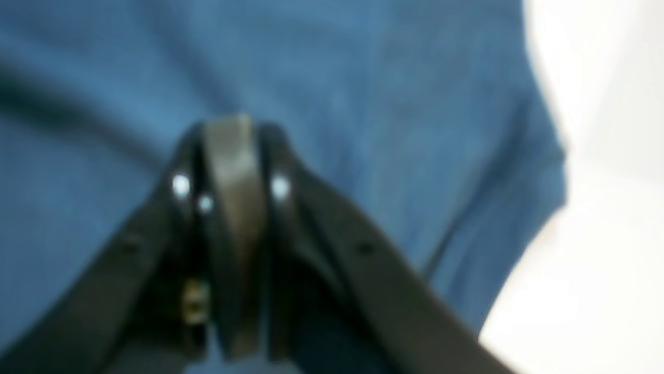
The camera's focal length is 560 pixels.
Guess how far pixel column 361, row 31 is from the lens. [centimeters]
Its depth is about 22.5 centimeters.
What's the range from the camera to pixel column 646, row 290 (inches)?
It's about 10.5 inches away.
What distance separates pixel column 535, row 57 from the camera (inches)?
Somewhere near 10.2 inches.
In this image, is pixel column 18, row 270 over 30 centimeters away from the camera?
No.
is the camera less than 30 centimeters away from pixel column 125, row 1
Yes.
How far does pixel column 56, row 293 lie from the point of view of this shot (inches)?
6.7 inches.
